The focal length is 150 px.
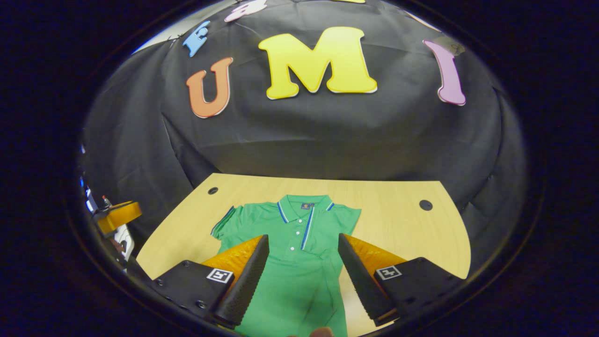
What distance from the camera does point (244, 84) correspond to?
423 millimetres

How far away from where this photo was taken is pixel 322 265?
26.7 centimetres

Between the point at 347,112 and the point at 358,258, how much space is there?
0.427 meters

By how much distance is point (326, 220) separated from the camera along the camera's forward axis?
386 millimetres

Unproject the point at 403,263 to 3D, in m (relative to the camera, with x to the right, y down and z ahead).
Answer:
(0.070, 0.070, 0.064)

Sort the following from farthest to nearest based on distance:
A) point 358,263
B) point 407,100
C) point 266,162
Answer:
point 266,162, point 407,100, point 358,263

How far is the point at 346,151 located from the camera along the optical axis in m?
0.483

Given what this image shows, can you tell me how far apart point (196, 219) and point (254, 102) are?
1.720ft

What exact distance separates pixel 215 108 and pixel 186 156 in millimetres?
431

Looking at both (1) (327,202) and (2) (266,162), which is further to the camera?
(2) (266,162)

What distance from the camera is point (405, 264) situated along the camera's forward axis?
6.2 cm

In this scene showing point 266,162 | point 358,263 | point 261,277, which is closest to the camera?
point 358,263

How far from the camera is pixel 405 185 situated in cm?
45.8

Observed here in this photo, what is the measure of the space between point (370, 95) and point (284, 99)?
0.266 metres

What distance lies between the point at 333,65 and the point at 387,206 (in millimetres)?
507

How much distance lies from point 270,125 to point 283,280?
20.44 inches

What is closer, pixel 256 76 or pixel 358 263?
pixel 358 263

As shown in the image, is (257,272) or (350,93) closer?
(257,272)

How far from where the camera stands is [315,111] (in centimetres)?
42.6

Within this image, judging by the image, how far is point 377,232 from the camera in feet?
1.064

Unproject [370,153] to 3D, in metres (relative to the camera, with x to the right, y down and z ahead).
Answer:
(0.235, -0.073, 0.460)

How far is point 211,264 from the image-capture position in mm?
76

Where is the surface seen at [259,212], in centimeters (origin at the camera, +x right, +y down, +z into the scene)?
(-13.3, 14.6, 45.9)
